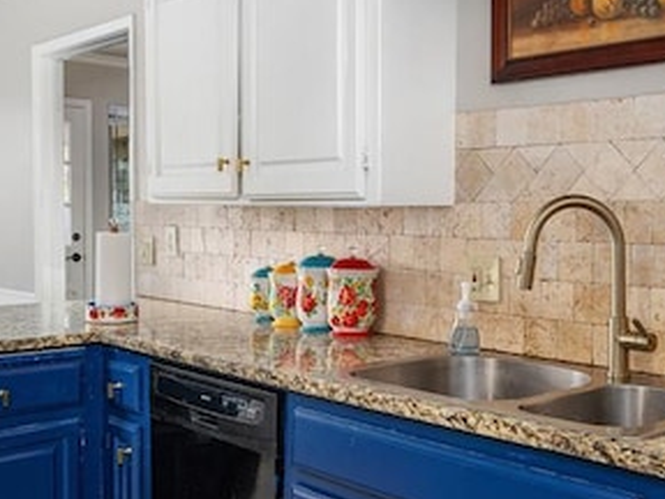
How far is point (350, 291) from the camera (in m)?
2.584
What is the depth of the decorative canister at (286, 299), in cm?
276.4
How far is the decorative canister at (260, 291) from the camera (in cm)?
290.4
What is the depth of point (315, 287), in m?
2.682
